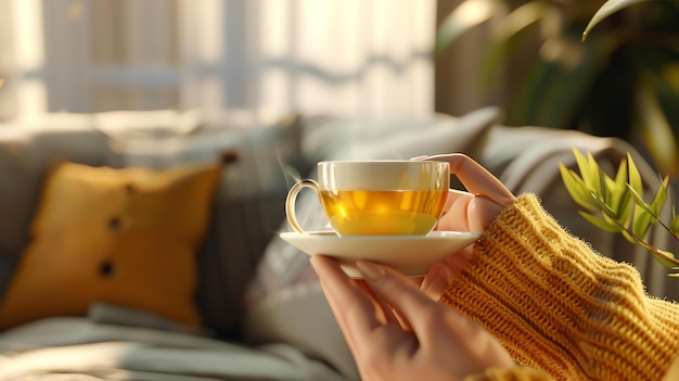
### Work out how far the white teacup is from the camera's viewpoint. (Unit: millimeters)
923

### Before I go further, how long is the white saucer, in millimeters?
136

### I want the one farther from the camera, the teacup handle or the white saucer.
teacup handle

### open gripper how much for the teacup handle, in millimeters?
26

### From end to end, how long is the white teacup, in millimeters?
118

